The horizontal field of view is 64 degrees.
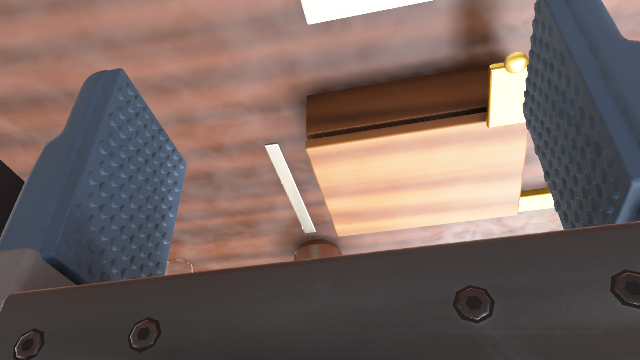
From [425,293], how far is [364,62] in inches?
15.34

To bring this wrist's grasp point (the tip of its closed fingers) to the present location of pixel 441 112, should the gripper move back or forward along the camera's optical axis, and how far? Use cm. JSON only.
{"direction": "forward", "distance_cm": 28.5}

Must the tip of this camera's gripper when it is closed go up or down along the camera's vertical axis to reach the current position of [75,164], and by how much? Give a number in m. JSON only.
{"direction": "down", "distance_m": 0.020}

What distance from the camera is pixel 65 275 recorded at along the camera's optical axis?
0.097 metres

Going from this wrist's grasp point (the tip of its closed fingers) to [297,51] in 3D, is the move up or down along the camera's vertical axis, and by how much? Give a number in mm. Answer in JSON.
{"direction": "up", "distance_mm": 84}

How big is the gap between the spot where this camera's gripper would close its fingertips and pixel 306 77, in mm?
326

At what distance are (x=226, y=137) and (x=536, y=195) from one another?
1.136ft

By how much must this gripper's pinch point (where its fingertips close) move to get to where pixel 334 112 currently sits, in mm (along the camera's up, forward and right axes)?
(36, 313, 10)

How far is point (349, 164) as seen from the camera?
17.29 inches

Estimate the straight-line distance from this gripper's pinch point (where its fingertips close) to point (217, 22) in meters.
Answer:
0.304

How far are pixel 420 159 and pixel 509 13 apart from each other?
0.133 metres

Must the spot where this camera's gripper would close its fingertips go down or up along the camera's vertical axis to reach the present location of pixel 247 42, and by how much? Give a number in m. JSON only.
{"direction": "up", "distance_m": 0.090}

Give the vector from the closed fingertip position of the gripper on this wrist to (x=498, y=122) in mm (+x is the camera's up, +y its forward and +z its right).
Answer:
(21, 258, 132)

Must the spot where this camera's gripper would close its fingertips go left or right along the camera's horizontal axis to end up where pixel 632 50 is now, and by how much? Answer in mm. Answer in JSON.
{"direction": "right", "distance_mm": 52}

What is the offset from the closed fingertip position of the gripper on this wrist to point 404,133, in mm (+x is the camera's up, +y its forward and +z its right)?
(15, 281, 65)

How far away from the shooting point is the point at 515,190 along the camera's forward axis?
0.468 meters

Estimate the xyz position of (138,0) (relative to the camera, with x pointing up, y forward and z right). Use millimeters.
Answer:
(136, 388, -138)

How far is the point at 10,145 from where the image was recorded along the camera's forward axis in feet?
1.697

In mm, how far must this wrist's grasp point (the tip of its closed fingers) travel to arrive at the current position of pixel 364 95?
323

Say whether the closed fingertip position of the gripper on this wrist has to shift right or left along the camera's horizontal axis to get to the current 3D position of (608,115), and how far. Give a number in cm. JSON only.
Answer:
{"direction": "right", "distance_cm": 4.4}
